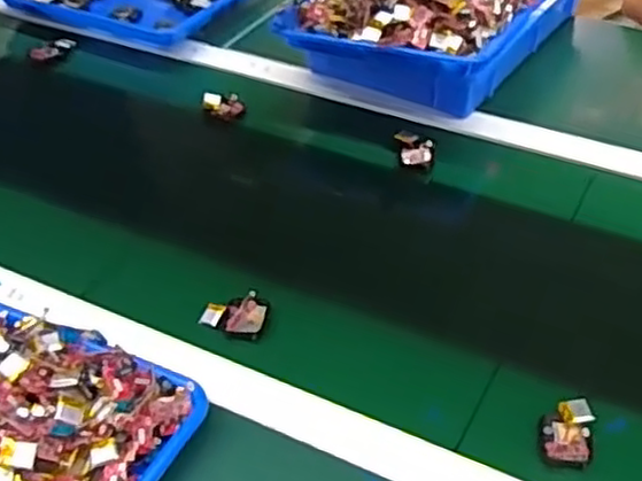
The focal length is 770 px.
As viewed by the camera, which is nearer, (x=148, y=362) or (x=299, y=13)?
(x=148, y=362)

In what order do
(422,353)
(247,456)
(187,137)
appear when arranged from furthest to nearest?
(187,137), (422,353), (247,456)

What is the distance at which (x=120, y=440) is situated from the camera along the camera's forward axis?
1.767 ft

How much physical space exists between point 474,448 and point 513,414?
0.134 feet

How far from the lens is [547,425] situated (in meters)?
0.555

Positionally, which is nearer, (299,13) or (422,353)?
(422,353)

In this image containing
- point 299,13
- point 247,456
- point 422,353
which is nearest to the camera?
point 247,456

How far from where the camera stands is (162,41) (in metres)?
0.992

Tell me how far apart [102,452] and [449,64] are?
0.509m

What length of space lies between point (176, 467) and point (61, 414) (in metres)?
0.089

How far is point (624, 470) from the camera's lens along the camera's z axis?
52.8cm

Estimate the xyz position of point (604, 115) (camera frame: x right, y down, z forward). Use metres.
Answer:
(0.341, -0.148, 0.923)

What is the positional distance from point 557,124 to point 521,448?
492mm

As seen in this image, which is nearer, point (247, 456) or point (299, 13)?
point (247, 456)

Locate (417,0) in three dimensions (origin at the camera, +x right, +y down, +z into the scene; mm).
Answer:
(101, -243, 814)

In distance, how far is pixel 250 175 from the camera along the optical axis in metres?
1.252

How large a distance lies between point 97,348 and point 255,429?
0.455 feet

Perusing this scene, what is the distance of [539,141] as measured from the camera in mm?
845

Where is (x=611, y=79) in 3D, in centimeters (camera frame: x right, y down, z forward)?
(36.3, -19.7, 96.2)

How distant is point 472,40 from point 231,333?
395 millimetres

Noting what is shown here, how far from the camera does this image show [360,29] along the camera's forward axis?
0.823 metres

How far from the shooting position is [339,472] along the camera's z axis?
1.817ft

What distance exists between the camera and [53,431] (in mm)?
522
